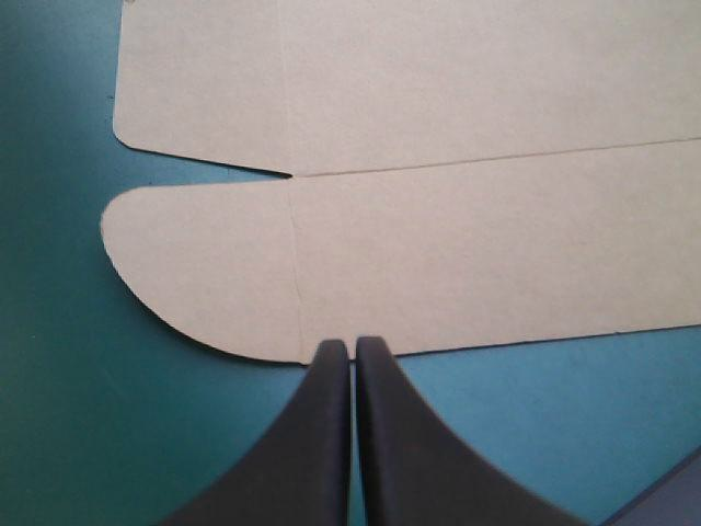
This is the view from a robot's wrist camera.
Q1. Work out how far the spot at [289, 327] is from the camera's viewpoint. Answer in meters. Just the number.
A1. 0.245

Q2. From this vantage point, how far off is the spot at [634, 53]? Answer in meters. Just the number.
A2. 0.320

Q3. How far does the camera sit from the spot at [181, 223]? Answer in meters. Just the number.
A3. 0.271

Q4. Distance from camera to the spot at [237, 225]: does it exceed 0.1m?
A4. Yep

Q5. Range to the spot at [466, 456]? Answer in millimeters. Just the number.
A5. 73

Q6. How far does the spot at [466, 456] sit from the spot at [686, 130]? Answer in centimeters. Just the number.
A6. 29.0

